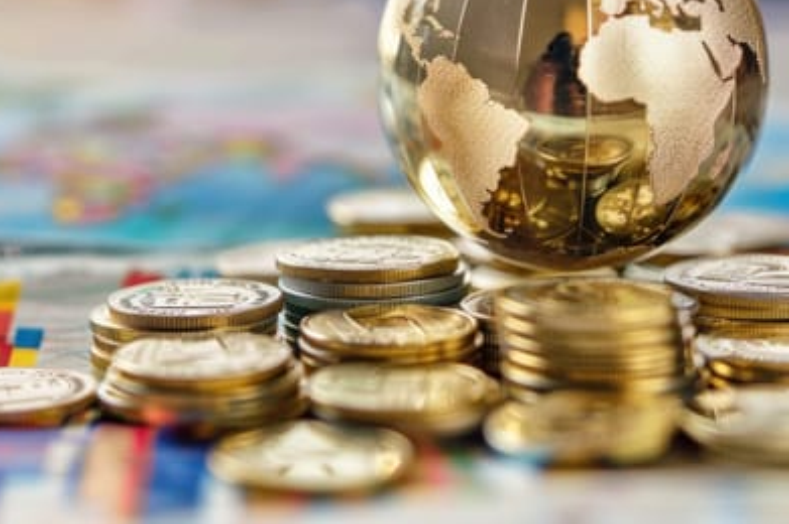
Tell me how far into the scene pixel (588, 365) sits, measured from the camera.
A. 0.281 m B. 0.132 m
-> A
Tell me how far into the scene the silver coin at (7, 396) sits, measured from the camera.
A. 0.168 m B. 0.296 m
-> B
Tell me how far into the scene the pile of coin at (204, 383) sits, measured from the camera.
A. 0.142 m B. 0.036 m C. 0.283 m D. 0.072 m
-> C
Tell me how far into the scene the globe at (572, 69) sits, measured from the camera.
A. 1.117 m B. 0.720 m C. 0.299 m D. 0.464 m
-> C
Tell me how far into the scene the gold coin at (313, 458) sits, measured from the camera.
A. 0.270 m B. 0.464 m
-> A
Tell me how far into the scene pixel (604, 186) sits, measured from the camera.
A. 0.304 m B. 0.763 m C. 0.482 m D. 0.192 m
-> A
